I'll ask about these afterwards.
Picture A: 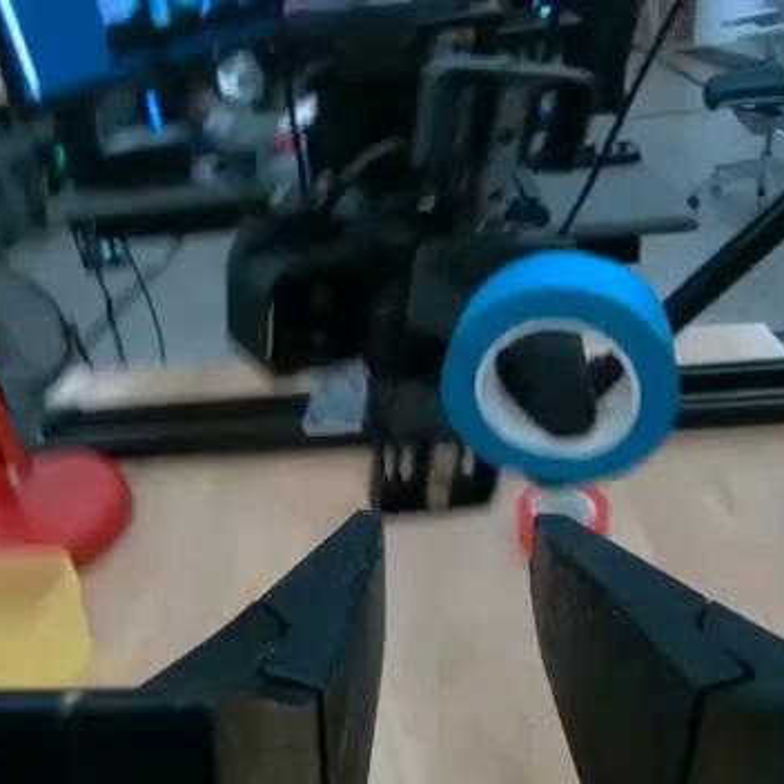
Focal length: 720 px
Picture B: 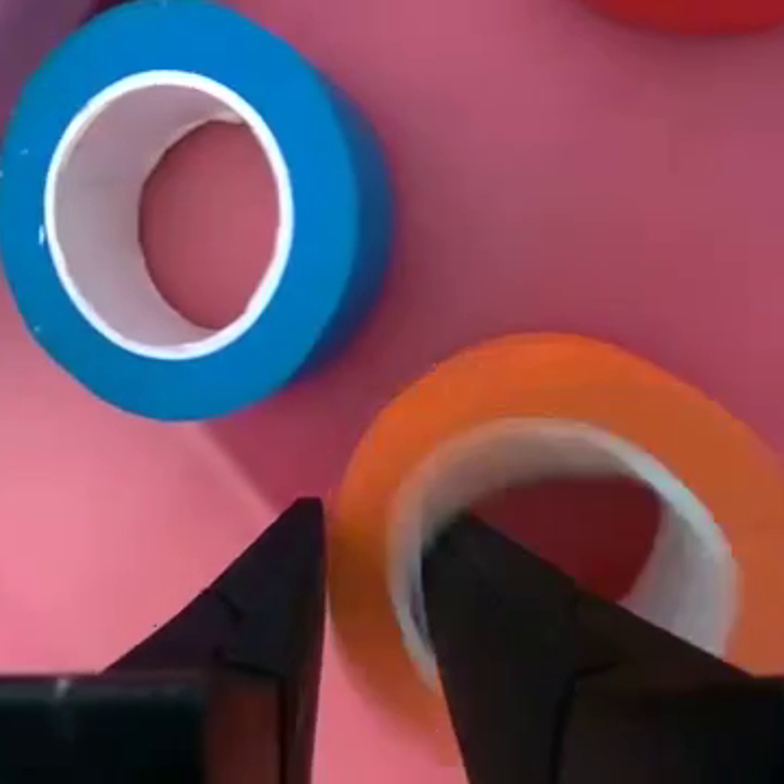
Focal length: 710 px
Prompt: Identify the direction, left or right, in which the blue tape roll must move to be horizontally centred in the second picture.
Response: right

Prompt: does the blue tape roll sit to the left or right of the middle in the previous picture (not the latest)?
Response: right

